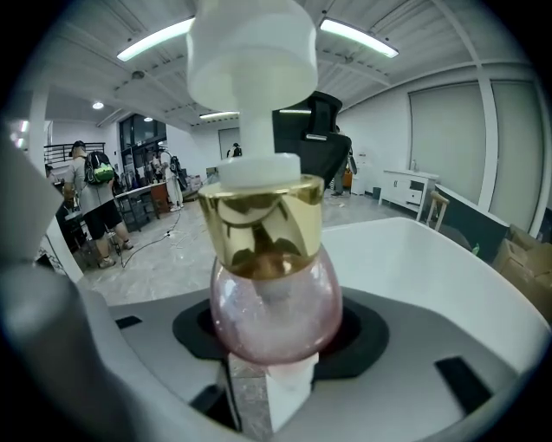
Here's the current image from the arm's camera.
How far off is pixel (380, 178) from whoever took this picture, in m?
~2.730 m

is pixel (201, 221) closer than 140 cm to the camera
no

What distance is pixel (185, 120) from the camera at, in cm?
~330.2 cm

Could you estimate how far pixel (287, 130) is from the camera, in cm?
~41.9 cm

